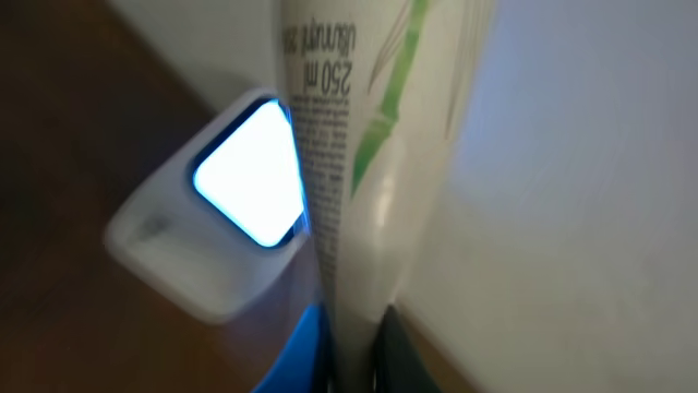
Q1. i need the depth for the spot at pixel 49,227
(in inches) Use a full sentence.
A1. Relative to the camera, the spot at pixel 49,227 sits at a depth of 8 inches.

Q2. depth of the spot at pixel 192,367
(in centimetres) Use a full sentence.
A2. Seen from the camera, the spot at pixel 192,367 lies at a depth of 22 centimetres.

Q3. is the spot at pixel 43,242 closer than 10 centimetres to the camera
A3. No

